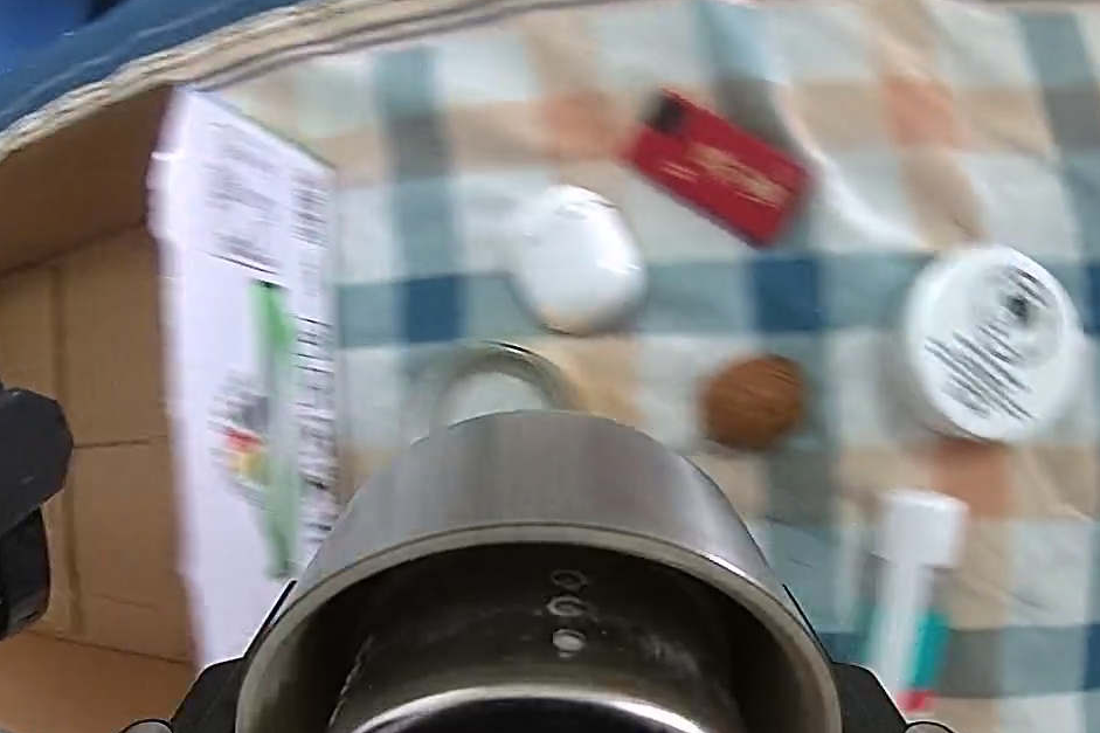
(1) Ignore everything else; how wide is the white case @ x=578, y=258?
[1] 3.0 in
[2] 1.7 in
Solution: [2] 1.7 in
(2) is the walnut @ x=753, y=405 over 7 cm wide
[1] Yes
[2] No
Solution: [2] No
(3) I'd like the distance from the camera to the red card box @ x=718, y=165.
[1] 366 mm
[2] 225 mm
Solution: [2] 225 mm
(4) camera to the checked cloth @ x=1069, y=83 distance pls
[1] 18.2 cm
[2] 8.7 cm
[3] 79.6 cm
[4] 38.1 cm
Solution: [1] 18.2 cm
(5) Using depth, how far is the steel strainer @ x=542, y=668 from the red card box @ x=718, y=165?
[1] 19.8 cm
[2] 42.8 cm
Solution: [1] 19.8 cm
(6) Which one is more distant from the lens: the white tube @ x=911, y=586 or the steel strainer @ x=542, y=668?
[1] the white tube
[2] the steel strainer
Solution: [1] the white tube
